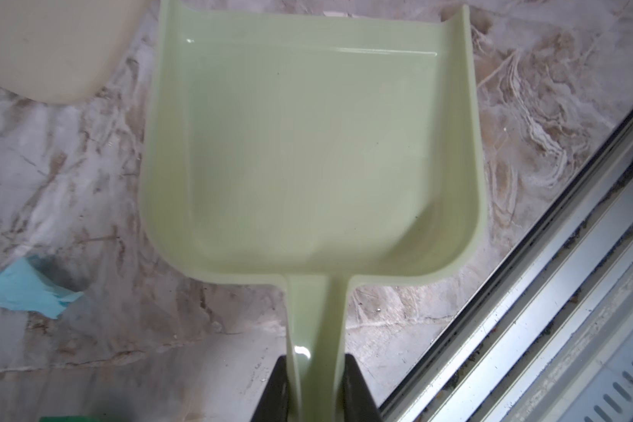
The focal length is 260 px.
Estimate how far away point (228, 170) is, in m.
0.111
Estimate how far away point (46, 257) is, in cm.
22.3
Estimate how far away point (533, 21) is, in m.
0.222
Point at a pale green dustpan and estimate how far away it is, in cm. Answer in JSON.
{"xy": [314, 175], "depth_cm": 11.2}
